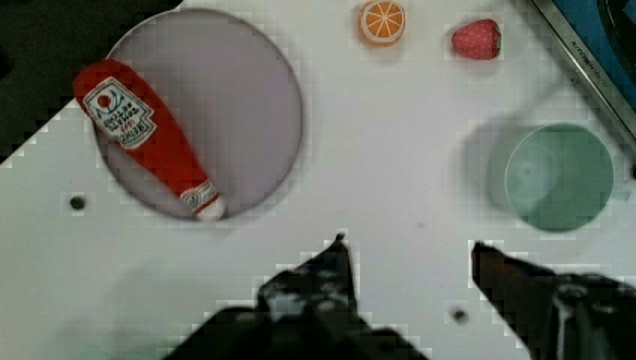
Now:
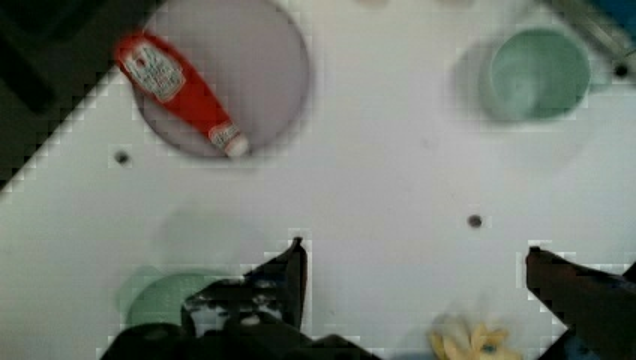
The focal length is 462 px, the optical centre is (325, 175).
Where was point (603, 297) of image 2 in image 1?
on the gripper
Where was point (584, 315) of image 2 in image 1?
on the gripper
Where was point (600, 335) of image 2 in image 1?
on the gripper
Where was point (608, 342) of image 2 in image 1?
on the gripper
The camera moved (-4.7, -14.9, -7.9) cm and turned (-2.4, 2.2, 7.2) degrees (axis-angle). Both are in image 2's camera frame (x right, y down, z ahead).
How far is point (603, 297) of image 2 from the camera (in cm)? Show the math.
Match in image 1: it moves with the camera, so can't triangulate
Depth by eye ≈ 13.0 cm
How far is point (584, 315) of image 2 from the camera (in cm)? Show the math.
Match in image 1: it moves with the camera, so can't triangulate
Depth by eye ≈ 13.9 cm
